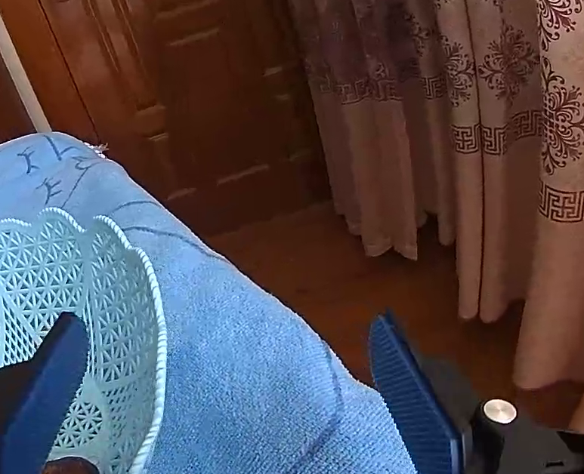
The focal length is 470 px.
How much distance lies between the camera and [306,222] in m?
1.472

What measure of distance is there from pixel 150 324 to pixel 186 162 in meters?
1.305

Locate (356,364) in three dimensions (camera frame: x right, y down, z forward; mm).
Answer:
(150, 285, 1014)

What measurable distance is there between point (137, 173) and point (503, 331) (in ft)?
3.734

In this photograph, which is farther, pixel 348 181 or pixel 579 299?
pixel 348 181

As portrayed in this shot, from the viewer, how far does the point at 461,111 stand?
27.97 inches

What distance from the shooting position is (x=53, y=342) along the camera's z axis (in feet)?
0.308

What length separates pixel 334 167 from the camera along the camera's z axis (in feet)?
4.121

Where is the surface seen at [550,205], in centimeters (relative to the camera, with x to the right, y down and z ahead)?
(34.5, -3.4, 54.9)

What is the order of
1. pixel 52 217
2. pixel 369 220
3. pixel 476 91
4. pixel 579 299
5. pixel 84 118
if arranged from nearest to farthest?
pixel 52 217, pixel 579 299, pixel 476 91, pixel 369 220, pixel 84 118

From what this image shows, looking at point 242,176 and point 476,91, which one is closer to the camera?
point 476,91

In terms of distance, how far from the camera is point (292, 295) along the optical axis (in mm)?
1238

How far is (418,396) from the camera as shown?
3.51 inches

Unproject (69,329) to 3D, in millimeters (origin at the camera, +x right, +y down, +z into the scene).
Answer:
(-52, 23, 101)

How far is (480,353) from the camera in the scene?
929 mm

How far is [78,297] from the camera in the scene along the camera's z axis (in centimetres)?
21.3

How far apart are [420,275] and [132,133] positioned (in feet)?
3.035

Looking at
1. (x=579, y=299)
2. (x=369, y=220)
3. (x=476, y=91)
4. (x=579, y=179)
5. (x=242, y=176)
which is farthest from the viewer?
(x=242, y=176)

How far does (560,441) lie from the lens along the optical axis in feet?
0.236

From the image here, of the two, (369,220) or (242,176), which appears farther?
(242,176)

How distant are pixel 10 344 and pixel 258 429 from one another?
0.523 ft

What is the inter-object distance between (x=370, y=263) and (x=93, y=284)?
108.8cm

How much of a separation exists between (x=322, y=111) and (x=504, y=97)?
0.568m
